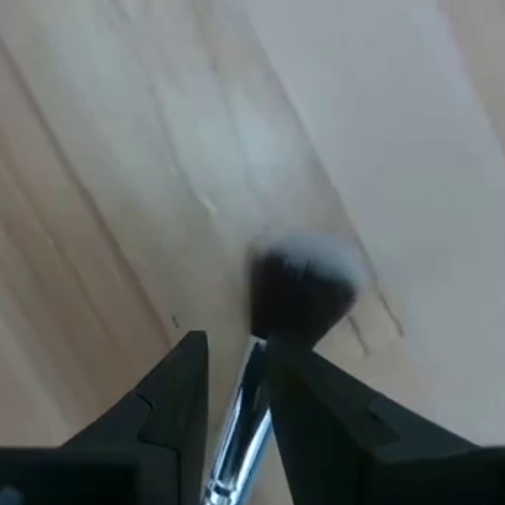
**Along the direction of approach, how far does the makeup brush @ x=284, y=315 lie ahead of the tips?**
approx. 1.1 cm

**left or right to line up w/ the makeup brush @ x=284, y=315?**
right

